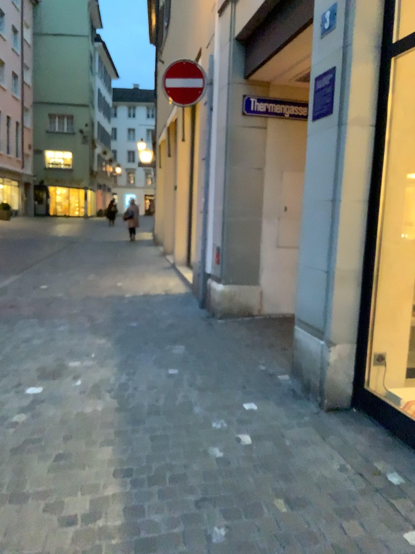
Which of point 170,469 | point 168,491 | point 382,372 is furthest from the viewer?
point 382,372

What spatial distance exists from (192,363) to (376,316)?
154cm

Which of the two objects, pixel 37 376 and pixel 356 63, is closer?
pixel 356 63

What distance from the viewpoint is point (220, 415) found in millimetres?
2857

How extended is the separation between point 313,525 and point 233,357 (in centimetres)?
214

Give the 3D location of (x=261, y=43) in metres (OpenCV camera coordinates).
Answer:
(0.50, -2.08, 4.25)

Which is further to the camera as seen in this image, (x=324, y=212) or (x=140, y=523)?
(x=324, y=212)

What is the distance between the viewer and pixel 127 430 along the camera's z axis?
2639mm

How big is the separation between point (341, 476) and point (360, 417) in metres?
0.69

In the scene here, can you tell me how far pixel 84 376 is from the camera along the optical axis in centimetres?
346

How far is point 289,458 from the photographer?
2379 mm

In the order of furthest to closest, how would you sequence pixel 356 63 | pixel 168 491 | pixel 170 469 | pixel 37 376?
pixel 37 376 > pixel 356 63 > pixel 170 469 > pixel 168 491

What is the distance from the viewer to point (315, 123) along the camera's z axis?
3006 millimetres

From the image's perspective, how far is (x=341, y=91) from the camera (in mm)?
2762

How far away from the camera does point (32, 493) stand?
2062mm

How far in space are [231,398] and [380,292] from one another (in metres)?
1.19

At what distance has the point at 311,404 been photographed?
3.04 meters

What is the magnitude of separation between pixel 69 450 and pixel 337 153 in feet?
7.47

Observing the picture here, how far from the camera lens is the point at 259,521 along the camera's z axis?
6.22 ft

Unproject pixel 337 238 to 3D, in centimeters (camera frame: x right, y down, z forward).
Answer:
(80, -20, 283)

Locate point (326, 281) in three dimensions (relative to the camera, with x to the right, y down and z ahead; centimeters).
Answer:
(77, 7, 299)

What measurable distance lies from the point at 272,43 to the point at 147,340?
9.56ft

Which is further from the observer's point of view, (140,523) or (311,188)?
(311,188)
